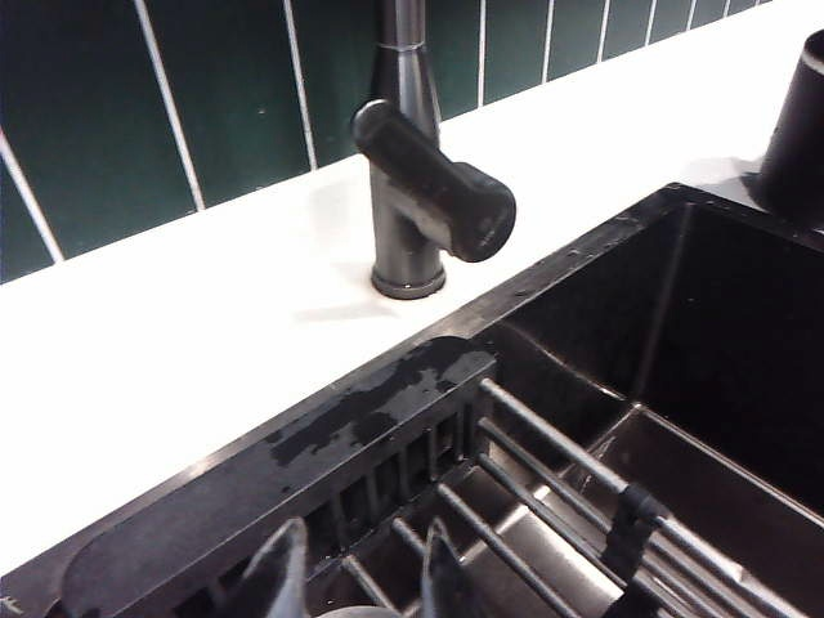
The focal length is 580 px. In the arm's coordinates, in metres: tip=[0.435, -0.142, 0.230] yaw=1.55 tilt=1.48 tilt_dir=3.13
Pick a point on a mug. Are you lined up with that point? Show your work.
Mug: pixel (798, 129)
Going straight down, the gripper lands: below the image
Error right in the image ≈ 0.264 m
Error up in the image ≈ 0.357 m
Image right, in the arm's axes = (cos(yaw), sin(yaw)) = (cos(1.55), sin(1.55)) = (0.021, 1.000)
Image up, in the arm's axes = (-sin(yaw), cos(yaw)) = (-1.000, 0.021)
Move = error right × image right + error up × image up = 0.264 × (0.021, 1.000) + 0.357 × (-1.000, 0.021) = (-0.351, 0.271) m
Target = tip + move = (0.435, -0.142) + (-0.351, 0.271) = (0.084, 0.129) m
Length of the move = √((-0.351)² + 0.271²) = 0.443 m
Lined up (within 0.02 m)? 0.443 ≥ 0.02, so no
